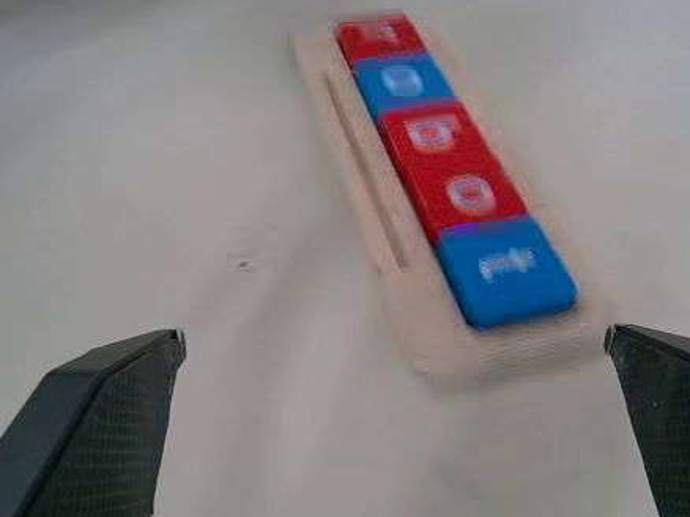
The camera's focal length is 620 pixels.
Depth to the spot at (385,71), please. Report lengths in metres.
0.245 metres
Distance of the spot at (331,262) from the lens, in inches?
7.9 inches
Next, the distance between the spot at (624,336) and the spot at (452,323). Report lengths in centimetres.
8.2 centimetres
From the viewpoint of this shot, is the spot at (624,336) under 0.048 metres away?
no
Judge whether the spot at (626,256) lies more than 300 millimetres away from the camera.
no
